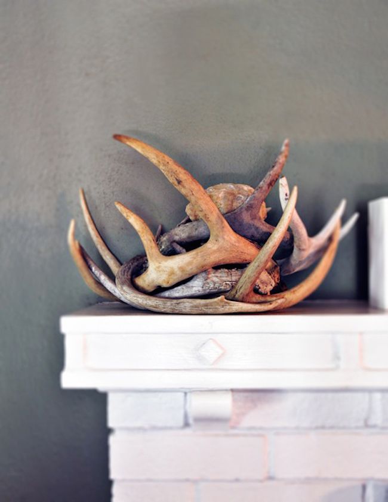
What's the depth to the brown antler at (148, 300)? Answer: 93.0cm
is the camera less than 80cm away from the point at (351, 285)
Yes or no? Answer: No
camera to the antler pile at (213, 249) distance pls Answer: 92.7cm
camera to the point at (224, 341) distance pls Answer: 91.0cm
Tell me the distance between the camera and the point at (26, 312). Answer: 109.9cm
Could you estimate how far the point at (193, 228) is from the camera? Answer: 96.4cm
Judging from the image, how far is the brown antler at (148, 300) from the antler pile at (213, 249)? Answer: 10.8cm
